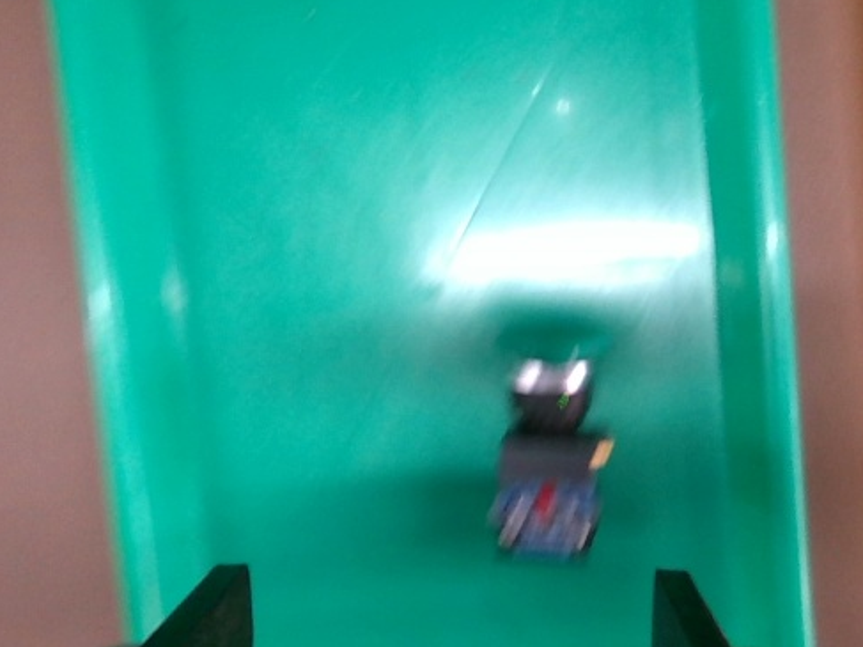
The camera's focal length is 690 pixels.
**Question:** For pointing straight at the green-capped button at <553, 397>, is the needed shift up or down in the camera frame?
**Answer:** up

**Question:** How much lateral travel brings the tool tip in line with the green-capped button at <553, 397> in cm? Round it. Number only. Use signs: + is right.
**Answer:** 3

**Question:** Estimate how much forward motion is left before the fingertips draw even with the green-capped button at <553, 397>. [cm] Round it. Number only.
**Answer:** 7

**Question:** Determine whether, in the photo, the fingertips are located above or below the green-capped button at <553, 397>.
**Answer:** below

